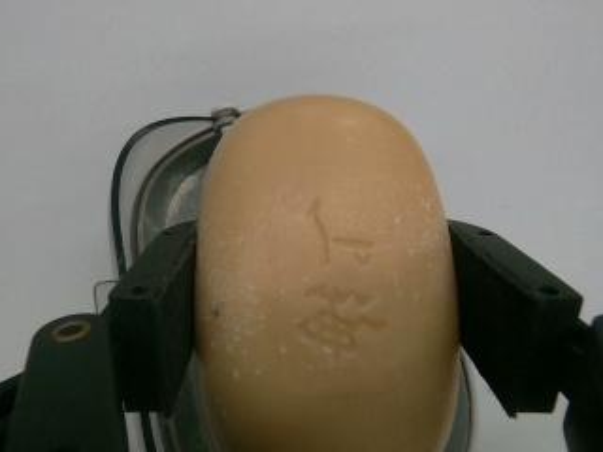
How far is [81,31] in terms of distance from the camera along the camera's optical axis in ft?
0.656

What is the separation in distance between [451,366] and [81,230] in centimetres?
14.9

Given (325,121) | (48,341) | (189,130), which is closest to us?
(48,341)

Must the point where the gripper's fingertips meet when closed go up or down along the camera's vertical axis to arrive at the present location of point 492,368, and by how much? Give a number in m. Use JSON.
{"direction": "down", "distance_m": 0.019}

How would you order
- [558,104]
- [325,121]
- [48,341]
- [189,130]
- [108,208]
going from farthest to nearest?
[558,104] > [108,208] > [189,130] > [325,121] > [48,341]

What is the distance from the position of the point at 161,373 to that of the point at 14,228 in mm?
136

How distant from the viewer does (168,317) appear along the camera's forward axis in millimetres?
69

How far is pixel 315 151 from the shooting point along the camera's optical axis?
0.080 metres

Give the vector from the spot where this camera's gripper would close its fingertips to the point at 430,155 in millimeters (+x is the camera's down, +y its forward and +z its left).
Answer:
(-41, 81, -57)

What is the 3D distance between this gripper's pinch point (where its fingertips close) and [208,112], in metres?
0.109

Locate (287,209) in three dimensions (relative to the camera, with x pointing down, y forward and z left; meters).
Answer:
(-0.003, 0.075, 0.003)

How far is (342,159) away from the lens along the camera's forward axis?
8.0 centimetres

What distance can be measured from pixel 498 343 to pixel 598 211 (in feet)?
0.510

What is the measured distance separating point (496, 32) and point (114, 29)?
0.665 ft

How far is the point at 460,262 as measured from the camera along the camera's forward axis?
88 millimetres

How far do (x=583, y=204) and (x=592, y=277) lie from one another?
35 millimetres

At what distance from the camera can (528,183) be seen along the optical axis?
0.195 metres

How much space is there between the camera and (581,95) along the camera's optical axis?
21.7 centimetres

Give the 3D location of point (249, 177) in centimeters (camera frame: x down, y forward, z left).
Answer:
(-0.9, 7.9, 1.0)

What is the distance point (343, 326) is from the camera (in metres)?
0.071

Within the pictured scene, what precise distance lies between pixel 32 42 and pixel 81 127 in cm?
5.8

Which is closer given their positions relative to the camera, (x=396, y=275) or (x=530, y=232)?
(x=396, y=275)

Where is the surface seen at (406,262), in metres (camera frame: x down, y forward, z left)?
(0.007, 0.076, -0.019)

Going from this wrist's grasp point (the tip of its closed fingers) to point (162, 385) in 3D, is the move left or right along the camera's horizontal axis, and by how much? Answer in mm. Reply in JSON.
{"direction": "left", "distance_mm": 26}

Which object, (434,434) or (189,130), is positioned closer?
(434,434)

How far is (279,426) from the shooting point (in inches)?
2.69

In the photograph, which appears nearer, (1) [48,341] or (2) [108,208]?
(1) [48,341]
